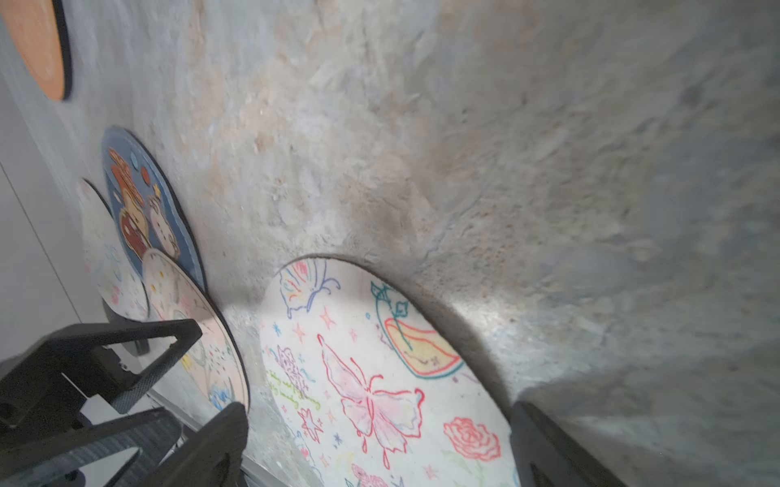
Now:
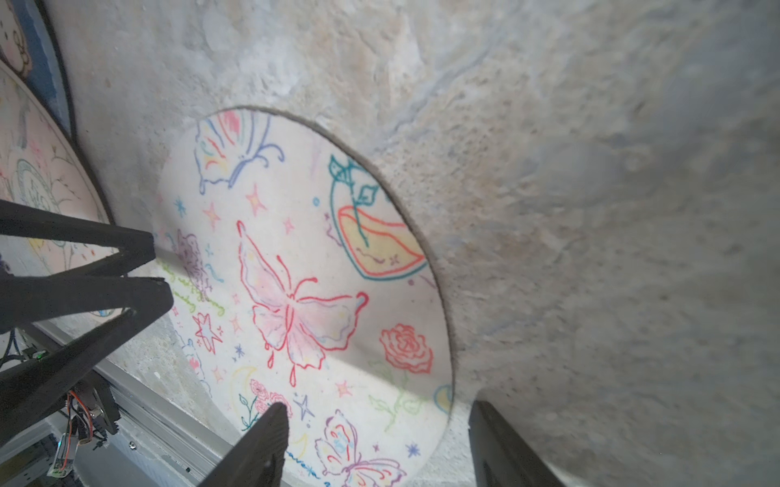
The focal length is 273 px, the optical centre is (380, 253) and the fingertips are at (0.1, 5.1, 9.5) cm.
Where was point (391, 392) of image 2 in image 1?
[472, 479]
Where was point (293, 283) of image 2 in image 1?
[367, 379]
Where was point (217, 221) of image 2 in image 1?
[303, 336]
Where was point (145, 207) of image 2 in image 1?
[255, 331]
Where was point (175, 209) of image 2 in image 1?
[273, 331]
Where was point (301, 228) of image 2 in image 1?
[362, 336]
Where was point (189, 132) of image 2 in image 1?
[275, 278]
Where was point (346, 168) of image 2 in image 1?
[382, 290]
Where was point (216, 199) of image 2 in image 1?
[300, 321]
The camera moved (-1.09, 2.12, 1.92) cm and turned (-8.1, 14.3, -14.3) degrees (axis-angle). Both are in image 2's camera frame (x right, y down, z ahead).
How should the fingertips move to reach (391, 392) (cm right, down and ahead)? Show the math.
Match in image 1: (472, 479)
Lens distortion: small, but non-square pixels can throw off triangulation
Depth ~ 11.0 cm
Right of the camera ~ 0.5 cm
Down from the camera ~ 5.2 cm
Offset = (right, down, depth) - fingertips = (0.5, 5.2, 11.0) - (0.1, 5.1, 9.5) = (0.4, 0.1, 1.5) cm
Would the fingertips close on that exact spot? maybe
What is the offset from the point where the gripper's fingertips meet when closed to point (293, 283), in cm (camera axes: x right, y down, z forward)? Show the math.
Match in image 1: (367, 379)
Lens distortion: small, but non-square pixels can throw off triangulation
Depth ~ 11.6 cm
Right of the camera = (x - centre x) * depth / focal length = (293 - 380) * 11.6 / 273 = -3.7 cm
Down from the camera = (y - centre y) * depth / focal length = (283 - 253) * 11.6 / 273 = 1.3 cm
Offset = (right, down, depth) - fingertips = (-3.7, 1.3, 11.6) - (0.1, 5.1, 9.5) = (-3.8, -3.8, 2.1) cm
Would the fingertips close on that exact spot? no
